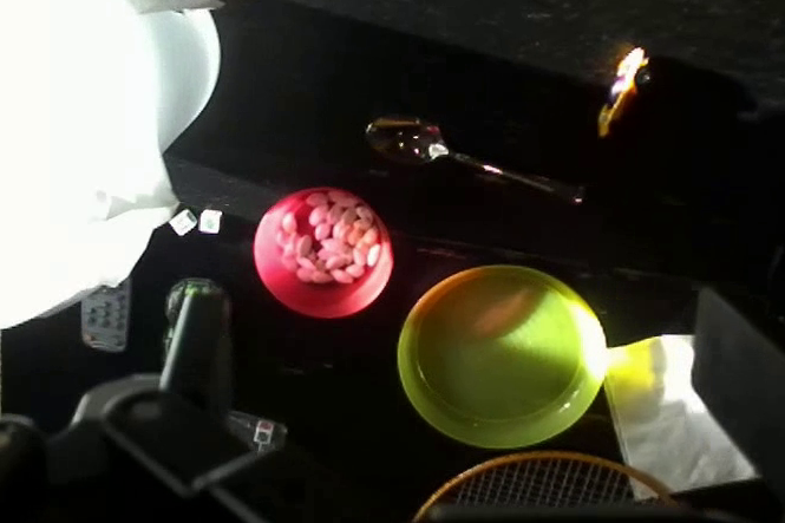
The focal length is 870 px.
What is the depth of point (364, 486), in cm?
88.9
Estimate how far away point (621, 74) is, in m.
0.717
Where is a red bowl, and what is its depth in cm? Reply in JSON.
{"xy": [319, 299], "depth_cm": 79.5}
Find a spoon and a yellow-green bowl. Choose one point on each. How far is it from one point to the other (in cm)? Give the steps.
Spoon: at (407, 142), depth ≈ 76.5 cm
Yellow-green bowl: at (502, 334), depth ≈ 81.3 cm
Difference in the image plane ≈ 20.0 cm
Depth difference = 81.3 − 76.5 = 4.8 cm
Distance = √(difference in the image plane² + depth difference²) = √(20.0² + 4.8²) = 20.6 cm
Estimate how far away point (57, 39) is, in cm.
43.9
